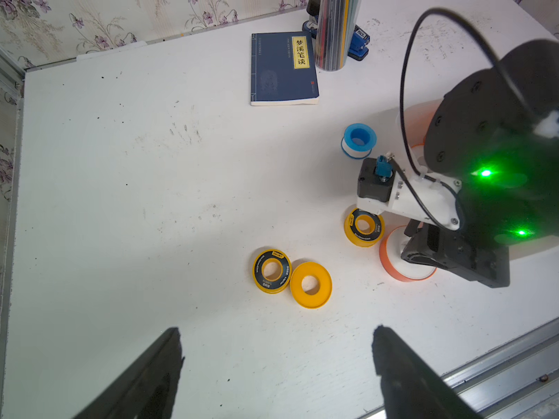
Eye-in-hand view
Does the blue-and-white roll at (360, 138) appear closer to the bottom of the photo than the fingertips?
no
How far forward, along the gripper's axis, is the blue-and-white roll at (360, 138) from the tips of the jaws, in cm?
36.1
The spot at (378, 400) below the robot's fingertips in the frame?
yes
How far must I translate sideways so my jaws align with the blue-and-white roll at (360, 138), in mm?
132 right
